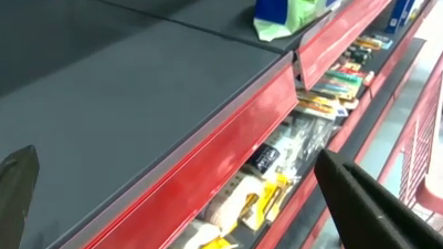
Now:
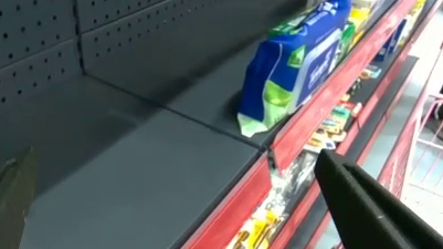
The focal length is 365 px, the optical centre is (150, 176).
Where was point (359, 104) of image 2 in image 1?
[371, 73]
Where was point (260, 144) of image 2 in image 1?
[282, 48]
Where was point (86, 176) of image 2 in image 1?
[70, 77]
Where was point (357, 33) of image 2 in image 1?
out of view
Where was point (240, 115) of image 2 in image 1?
[257, 21]
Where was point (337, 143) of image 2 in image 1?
[349, 110]
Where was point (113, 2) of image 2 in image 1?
out of view
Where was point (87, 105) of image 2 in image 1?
[75, 18]
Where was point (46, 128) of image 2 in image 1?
[25, 38]
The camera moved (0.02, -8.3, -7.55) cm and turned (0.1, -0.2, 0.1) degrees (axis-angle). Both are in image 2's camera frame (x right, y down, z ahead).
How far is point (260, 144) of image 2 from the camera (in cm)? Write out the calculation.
Same point in image 1: (282, 48)
Lens distortion: small
With the camera's turn undone = (282, 48) rotated by (-0.1, 0.2, -0.1) degrees = (283, 48)
Shift in y = 48 − 144 = -96 px
Pixels from centre = 48 − 176 = -128 px
Depth = (focal length × move down − pixels from centre × move ahead) ÷ shift = (365 × (-8.3) − (-128) × (-7.55)) ÷ (-96) = (-3029.5 − 966.4) ÷ (-96) = -3995.9 ÷ (-96) = 41.6 cm
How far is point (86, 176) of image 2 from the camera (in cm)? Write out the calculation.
Same point in image 1: (70, 77)
Lens distortion: small
With the camera's turn undone = (70, 77) rotated by (-0.1, 0.2, -0.1) degrees = (71, 78)
Shift in y = 78 − 176 = -98 px
Pixels from centre = 78 − 176 = -98 px
Depth = (focal length × move down − pixels from centre × move ahead) ÷ shift = (365 × (-8.3) − (-98) × (-7.55)) ÷ (-98) = (-3029.5 − 739.9) ÷ (-98) = -3769.4 ÷ (-98) = 38.5 cm
